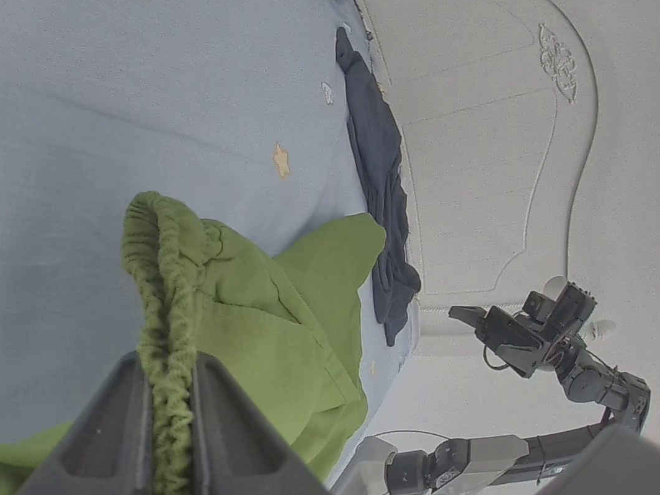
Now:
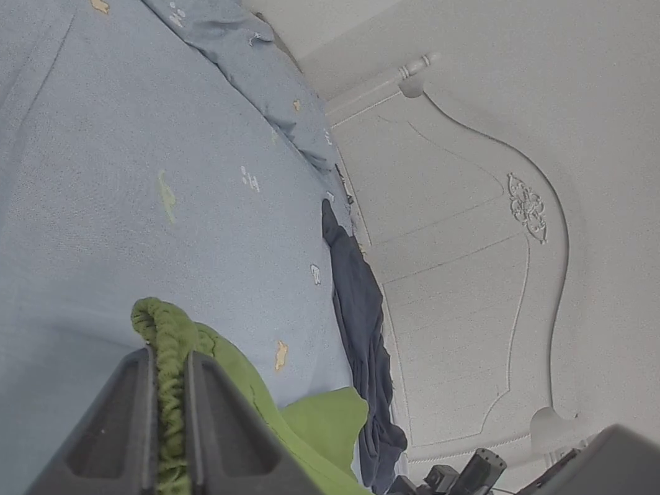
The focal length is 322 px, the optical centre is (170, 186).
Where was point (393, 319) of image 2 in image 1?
[411, 161]
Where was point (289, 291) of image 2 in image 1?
[295, 99]
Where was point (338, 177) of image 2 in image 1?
[356, 10]
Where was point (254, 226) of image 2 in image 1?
[252, 24]
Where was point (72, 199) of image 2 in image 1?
out of view
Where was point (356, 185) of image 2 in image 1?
[376, 23]
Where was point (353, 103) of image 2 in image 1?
out of view
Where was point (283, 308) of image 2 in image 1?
[288, 113]
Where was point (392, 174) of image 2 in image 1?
[415, 12]
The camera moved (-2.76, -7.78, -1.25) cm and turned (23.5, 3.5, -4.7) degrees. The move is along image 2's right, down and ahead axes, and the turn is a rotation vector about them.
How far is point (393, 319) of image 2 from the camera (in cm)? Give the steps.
Match in image 1: (411, 161)
Lens distortion: too large to triangulate
Depth: about 79.8 cm
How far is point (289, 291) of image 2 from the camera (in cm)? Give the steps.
Match in image 1: (295, 99)
Lens distortion: too large to triangulate
Depth: about 41.3 cm
